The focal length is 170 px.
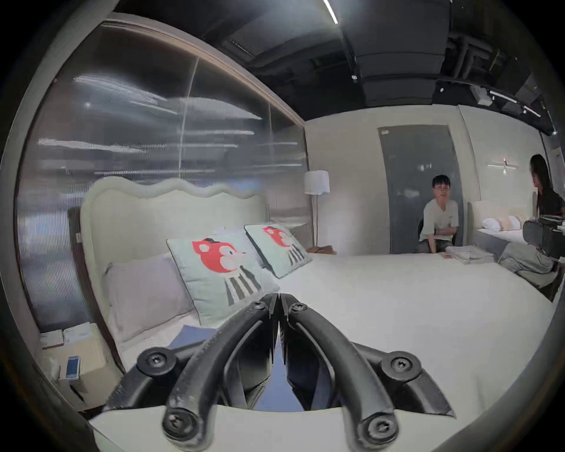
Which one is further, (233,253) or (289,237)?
(289,237)

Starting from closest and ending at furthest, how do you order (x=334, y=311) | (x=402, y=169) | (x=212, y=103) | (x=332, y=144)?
(x=334, y=311), (x=212, y=103), (x=402, y=169), (x=332, y=144)

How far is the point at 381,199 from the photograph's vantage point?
244.2cm

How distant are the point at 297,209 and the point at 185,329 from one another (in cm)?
222.8

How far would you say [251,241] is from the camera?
1.079 meters

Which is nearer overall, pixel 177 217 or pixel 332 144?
pixel 177 217

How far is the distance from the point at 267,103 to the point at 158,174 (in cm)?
186.3

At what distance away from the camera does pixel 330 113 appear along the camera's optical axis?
8.812ft

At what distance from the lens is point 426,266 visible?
2.517 ft

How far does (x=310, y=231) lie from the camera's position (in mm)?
2870

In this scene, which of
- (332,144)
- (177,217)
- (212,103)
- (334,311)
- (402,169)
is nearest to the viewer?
(334,311)

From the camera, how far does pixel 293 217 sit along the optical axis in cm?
236.6

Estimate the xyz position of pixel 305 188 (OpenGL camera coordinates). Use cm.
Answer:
(32.0, 52.3, -228.4)

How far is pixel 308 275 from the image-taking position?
956mm

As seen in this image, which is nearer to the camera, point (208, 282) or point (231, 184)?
point (208, 282)

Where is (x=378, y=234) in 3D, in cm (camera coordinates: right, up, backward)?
(160.7, -14.3, -252.1)

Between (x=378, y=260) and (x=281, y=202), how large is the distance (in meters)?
1.375

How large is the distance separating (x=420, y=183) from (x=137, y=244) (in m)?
3.413

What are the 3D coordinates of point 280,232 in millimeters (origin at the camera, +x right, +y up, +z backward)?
(-15, -46, -1194)

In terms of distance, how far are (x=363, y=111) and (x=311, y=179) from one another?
1852 mm

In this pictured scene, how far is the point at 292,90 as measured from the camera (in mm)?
2936

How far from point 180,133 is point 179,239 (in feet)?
2.672

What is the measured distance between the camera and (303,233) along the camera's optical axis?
2612 mm
